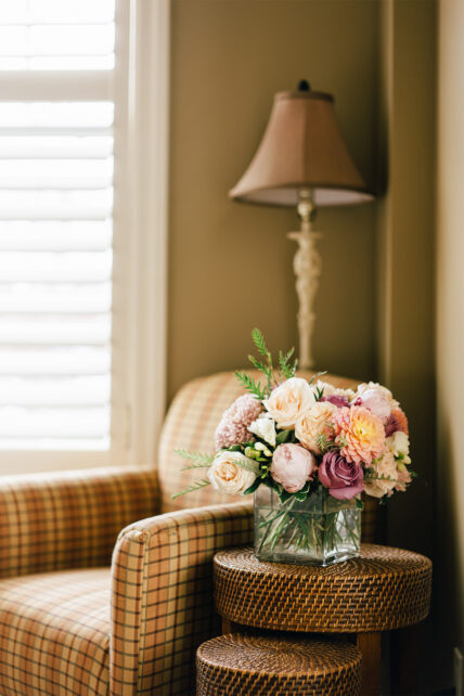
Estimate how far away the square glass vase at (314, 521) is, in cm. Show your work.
Edges: (254, 526), (361, 526)
Real span ≈ 21.4 cm
Span in the image = 361 − 254 = 107 px
Focal length ≈ 800 px
Depth = focal length × real span ÷ span in the image = 800 × 21.4 ÷ 107 = 160.0 cm
